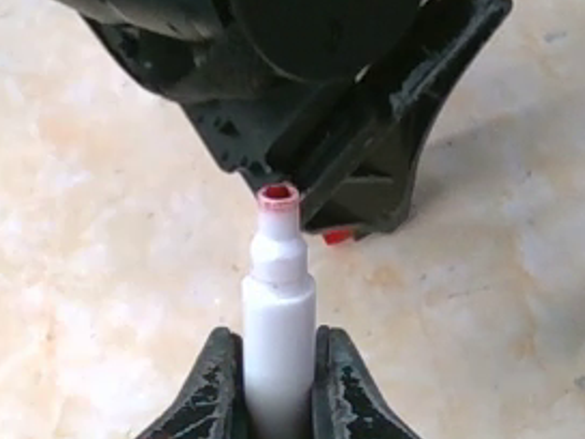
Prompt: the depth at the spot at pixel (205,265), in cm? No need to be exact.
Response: about 39 cm

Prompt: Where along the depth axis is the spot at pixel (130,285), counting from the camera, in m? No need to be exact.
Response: about 0.40 m

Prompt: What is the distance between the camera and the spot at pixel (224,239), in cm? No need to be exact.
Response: about 40 cm

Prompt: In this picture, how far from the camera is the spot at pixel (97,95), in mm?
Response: about 453 mm

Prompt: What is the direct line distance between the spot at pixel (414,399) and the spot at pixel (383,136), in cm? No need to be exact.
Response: about 11 cm

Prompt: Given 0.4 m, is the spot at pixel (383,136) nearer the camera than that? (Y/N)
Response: Y

